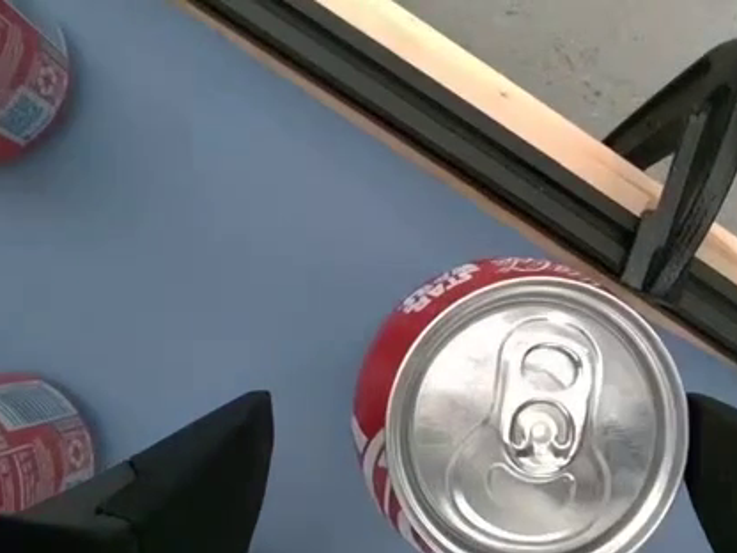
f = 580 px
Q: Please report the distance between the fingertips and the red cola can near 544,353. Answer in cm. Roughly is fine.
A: 3 cm.
